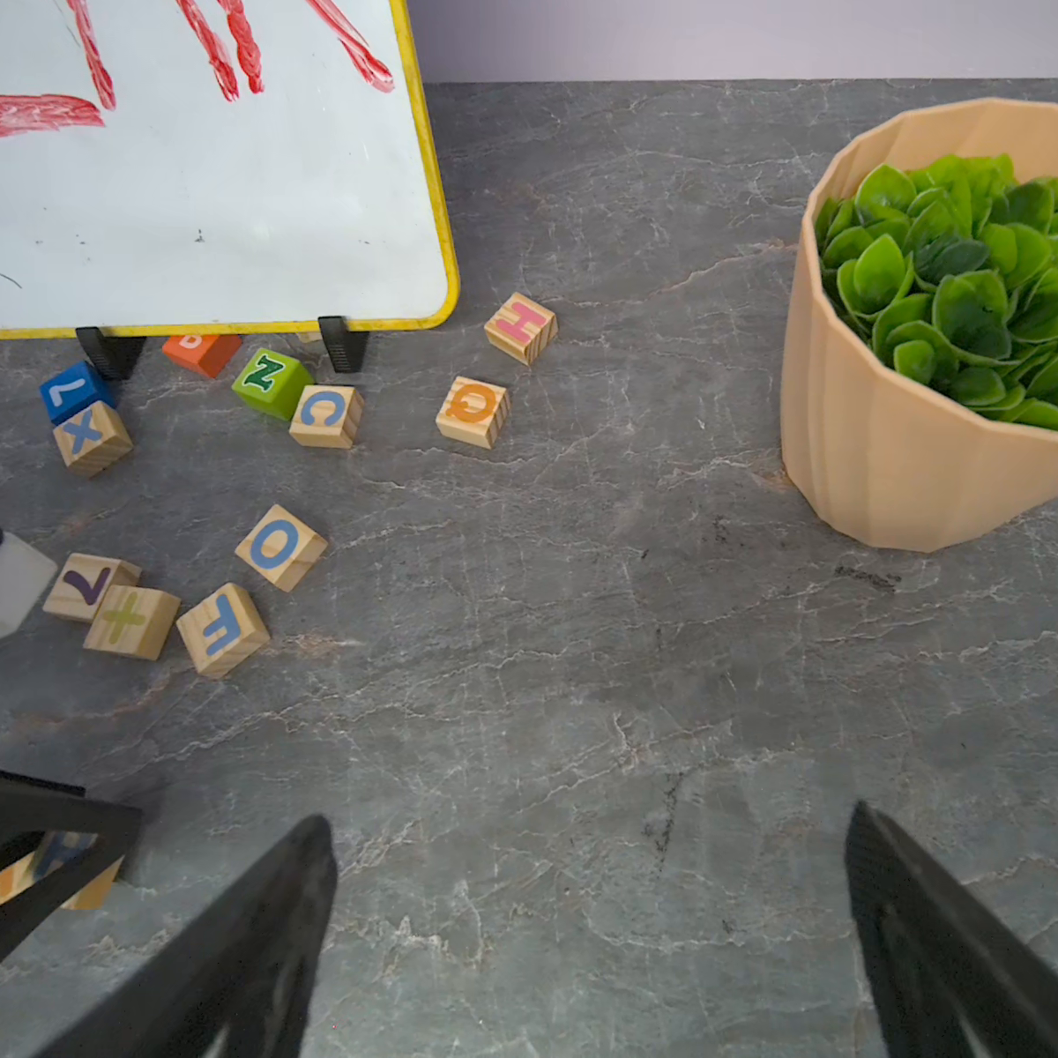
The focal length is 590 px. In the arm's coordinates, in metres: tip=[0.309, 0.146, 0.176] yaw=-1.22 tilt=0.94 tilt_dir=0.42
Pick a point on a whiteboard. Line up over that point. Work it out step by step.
Whiteboard: pixel (134, 167)
Spot straight below the gripper: (630, 849)
Offset right in the picture ≈ -0.234 m
Offset up in the picture ≈ 0.280 m
Picture right, in the arm's axes = (cos(yaw), sin(yaw)) = (cos(-1.22), sin(-1.22)) = (0.344, -0.939)
Picture up, in the arm's axes = (-sin(yaw), cos(yaw)) = (0.939, 0.344)
Move = offset right · picture right + offset up · picture up = -0.234 · (0.344, -0.939) + 0.280 · (0.939, 0.344) = (0.182, 0.316) m
Target = tip + move = (0.309, 0.146) + (0.182, 0.316) = (0.491, 0.462) m
Distance to move = √(0.182² + 0.316²) = 0.365 m
Lined up already (within 0.02 m)? 0.365 ≥ 0.02, so no
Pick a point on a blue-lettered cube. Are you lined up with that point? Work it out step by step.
Blue-lettered cube: pixel (75, 387)
Spot straight below the gripper: (630, 849)
Offset right in the picture ≈ -0.317 m
Offset up in the picture ≈ 0.221 m
Picture right, in the arm's axes = (cos(yaw), sin(yaw)) = (cos(-1.22), sin(-1.22)) = (0.344, -0.939)
Picture up, in the arm's axes = (-sin(yaw), cos(yaw)) = (0.939, 0.344)
Move = offset right · picture right + offset up · picture up = -0.317 · (0.344, -0.939) + 0.221 · (0.939, 0.344) = (0.098, 0.374) m
Target = tip + move = (0.309, 0.146) + (0.098, 0.374) = (0.407, 0.520) m
Distance to move = √(0.098² + 0.374²) = 0.387 m
Lined up (within 0.02 m)? 0.387 ≥ 0.02, so no
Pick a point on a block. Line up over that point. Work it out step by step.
Block: pixel (280, 545)
Spot straight below the gripper: (630, 849)
Offset right in the picture ≈ -0.168 m
Offset up in the picture ≈ 0.123 m
Picture right, in the arm's axes = (cos(yaw), sin(yaw)) = (cos(-1.22), sin(-1.22)) = (0.344, -0.939)
Picture up, in the arm's axes = (-sin(yaw), cos(yaw)) = (0.939, 0.344)
Move = offset right · picture right + offset up · picture up = -0.168 · (0.344, -0.939) + 0.123 · (0.939, 0.344) = (0.058, 0.200) m
Target = tip + move = (0.309, 0.146) + (0.058, 0.200) = (0.367, 0.346) m
Distance to move = √(0.058² + 0.200²) = 0.208 m
Lined up already (within 0.02 m)? 0.208 ≥ 0.02, so no
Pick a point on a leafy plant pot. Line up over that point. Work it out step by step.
Leafy plant pot: pixel (904, 468)
Spot straight below the gripper: (630, 849)
Offset right in the picture ≈ 0.100 m
Offset up in the picture ≈ 0.108 m
Picture right, in the arm's axes = (cos(yaw), sin(yaw)) = (cos(-1.22), sin(-1.22)) = (0.344, -0.939)
Picture up, in the arm's axes = (-sin(yaw), cos(yaw)) = (0.939, 0.344)
Move = offset right · picture right + offset up · picture up = 0.100 · (0.344, -0.939) + 0.108 · (0.939, 0.344) = (0.136, -0.057) m
Target = tip + move = (0.309, 0.146) + (0.136, -0.057) = (0.445, 0.089) m
Distance to move = √(0.136² + (-0.057)²) = 0.147 m
Lined up already (within 0.02 m)? 0.147 ≥ 0.02, so no
